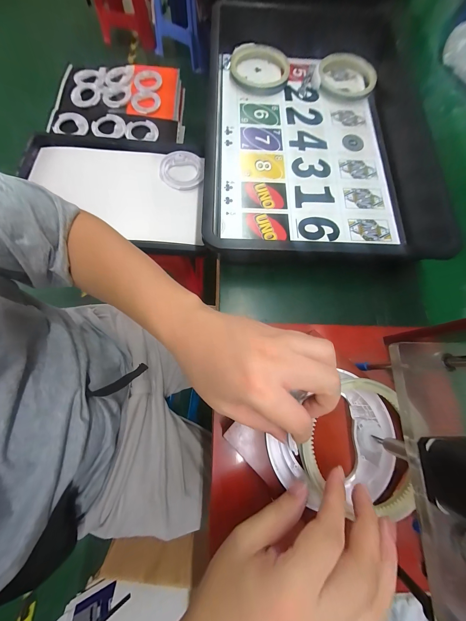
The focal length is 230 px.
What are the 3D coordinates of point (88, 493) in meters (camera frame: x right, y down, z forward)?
(-0.227, 0.288, 0.359)

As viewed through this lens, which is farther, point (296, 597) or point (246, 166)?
point (246, 166)

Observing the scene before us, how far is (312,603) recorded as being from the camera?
5.59 inches

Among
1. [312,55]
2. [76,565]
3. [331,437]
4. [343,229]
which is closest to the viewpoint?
[331,437]

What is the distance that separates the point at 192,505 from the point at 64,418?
285mm

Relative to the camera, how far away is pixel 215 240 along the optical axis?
0.306 metres

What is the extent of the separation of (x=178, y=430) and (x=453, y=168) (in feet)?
3.589

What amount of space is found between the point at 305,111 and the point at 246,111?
12.5cm

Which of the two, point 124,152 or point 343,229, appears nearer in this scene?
point 343,229

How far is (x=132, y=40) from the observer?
1.482 meters

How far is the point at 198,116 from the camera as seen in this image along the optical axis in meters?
1.188

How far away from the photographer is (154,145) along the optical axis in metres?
0.696

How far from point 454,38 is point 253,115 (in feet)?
1.821

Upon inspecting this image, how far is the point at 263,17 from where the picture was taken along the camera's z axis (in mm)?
476

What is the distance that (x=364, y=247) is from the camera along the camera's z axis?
30.8 centimetres

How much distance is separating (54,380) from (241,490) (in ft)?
0.901

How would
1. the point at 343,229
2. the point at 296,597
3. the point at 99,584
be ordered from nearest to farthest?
the point at 296,597 < the point at 343,229 < the point at 99,584

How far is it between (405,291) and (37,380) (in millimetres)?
566

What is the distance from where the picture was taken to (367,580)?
15.2 centimetres

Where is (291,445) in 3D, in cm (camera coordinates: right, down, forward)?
(5.8, 13.4, 22.8)

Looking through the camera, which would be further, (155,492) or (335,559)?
(155,492)

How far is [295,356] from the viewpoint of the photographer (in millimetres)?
178

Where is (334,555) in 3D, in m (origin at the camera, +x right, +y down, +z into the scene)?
(0.069, 0.166, 0.156)
